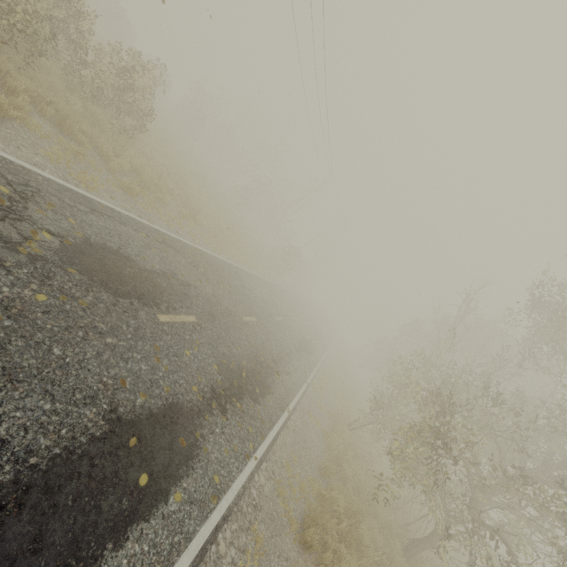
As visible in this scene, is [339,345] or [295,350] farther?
[339,345]

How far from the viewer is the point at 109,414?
12.6 ft

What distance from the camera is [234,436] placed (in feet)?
19.9

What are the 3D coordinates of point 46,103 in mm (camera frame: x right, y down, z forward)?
(-6831, -5197, 8172)

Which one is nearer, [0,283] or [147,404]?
[0,283]

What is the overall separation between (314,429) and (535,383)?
1009 inches

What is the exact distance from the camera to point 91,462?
3.31m

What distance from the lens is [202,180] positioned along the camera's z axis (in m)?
23.3

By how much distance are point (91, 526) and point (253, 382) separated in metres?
5.61

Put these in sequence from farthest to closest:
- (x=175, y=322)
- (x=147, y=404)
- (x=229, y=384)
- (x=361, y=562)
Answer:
(x=361, y=562)
(x=229, y=384)
(x=175, y=322)
(x=147, y=404)

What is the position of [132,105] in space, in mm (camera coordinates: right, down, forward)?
(-6798, -7994, 12758)

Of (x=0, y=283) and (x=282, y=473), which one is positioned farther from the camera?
(x=282, y=473)

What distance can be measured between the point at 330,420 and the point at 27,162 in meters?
14.4

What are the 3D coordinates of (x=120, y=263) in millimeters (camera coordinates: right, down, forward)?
(-3521, -432, 6141)

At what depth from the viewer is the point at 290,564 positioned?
5520mm

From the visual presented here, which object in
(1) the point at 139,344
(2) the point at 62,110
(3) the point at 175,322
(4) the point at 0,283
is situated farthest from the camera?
(2) the point at 62,110

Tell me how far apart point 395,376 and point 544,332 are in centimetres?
663

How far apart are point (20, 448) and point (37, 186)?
484 centimetres

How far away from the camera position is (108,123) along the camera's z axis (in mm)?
10867

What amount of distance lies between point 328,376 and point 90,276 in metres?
17.9

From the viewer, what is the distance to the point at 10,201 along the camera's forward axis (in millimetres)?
4578

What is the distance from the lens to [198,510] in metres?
4.24
